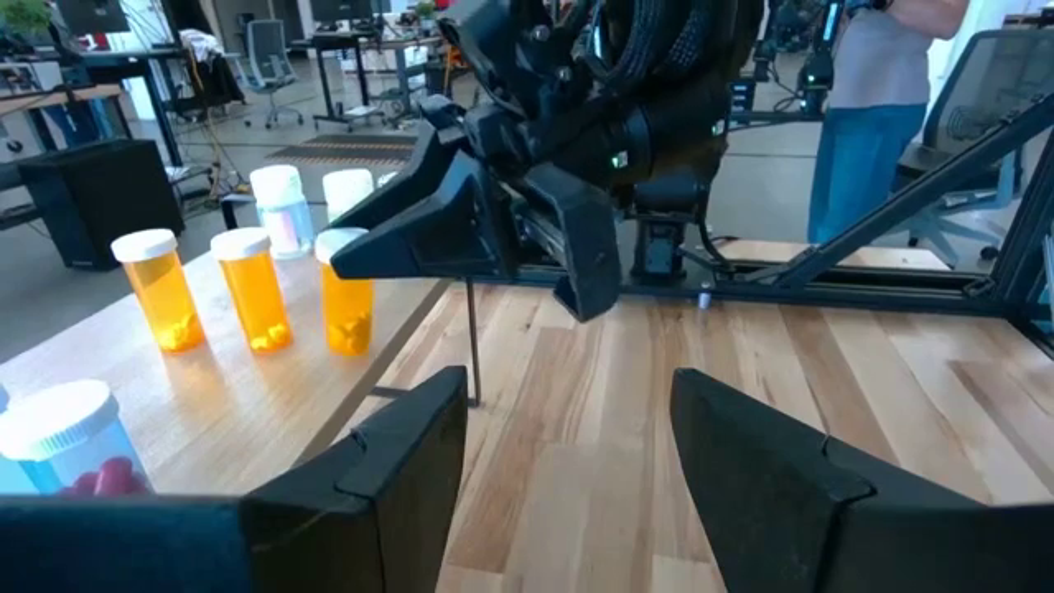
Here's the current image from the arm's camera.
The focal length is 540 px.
A laser rangefinder at the camera fires one pulse that strikes both the yellow medicine bottle at pixel (346, 294) and the white cap at pixel (56, 419). Does the reflection off the yellow medicine bottle at pixel (346, 294) come back later?
yes
When shrinking the frame from the left edge only, which survives the crop longest, the white cap at pixel (56, 419) or the yellow medicine bottle at pixel (346, 294)?
the yellow medicine bottle
Would the white cap at pixel (56, 419) need a longer hook than the yellow medicine bottle at pixel (346, 294) to pull it in to the camera?
no
If you cut the photo vertically between the white cap at pixel (56, 419) and the yellow medicine bottle at pixel (346, 294), would the yellow medicine bottle at pixel (346, 294) be on the right-hand piece?
yes
Where would the yellow-orange medicine bottle at pixel (239, 246) land, top or bottom, once the image is given a quarter-turn clockwise?
top
